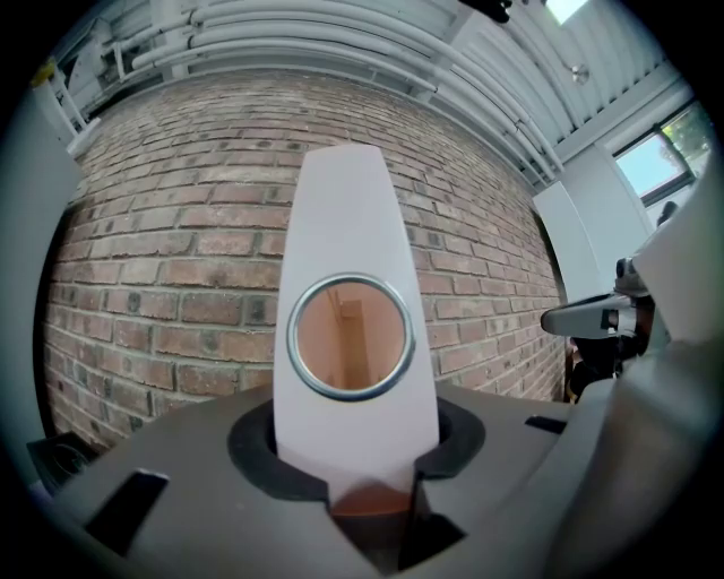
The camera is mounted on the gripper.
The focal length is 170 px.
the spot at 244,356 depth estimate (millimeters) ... 224
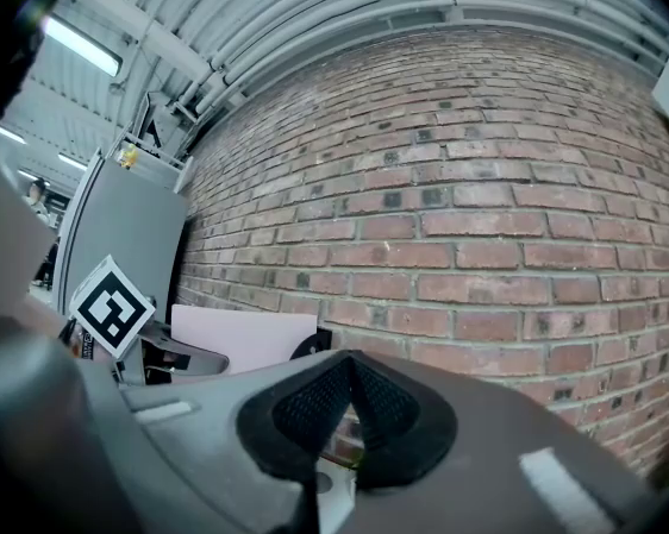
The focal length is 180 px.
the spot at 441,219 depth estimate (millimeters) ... 294
